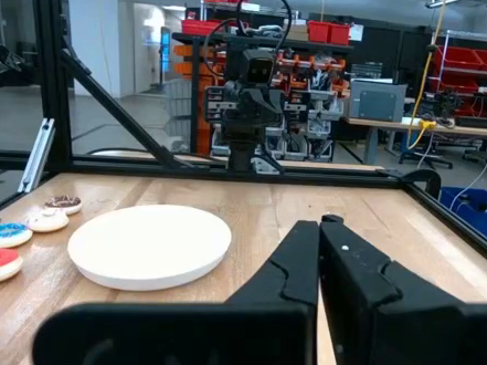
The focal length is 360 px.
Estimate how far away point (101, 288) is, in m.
0.378
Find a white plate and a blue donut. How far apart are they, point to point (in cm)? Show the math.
White plate: pixel (146, 248), depth ≈ 44.3 cm
Blue donut: pixel (7, 230), depth ≈ 44.2 cm
Gap in the image plane ≈ 17.6 cm
Depth gap = 44.3 − 44.2 = 0.1 cm
Straight-line distance = √(gap in the image plane² + depth gap²) = √(17.6² + 0.1²) = 17.6 cm
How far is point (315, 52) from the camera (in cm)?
216.6
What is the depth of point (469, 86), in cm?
349.8
